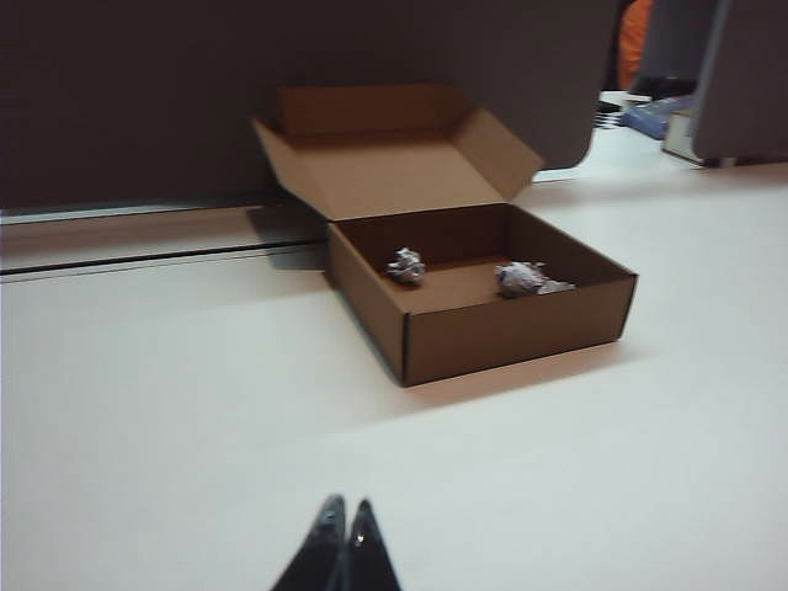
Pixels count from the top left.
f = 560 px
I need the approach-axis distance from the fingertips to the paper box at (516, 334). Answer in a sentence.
To be level with the paper box at (516, 334), the gripper must still advance 29.7 cm.

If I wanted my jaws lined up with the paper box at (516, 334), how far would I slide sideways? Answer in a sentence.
For the fingers to line up with the paper box at (516, 334), the hand should shift 9.2 cm right.

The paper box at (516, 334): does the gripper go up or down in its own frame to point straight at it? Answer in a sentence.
In the tool frame, pointing straight at the paper box at (516, 334) requires the gripper to move down.

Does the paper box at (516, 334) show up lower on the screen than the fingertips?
No.

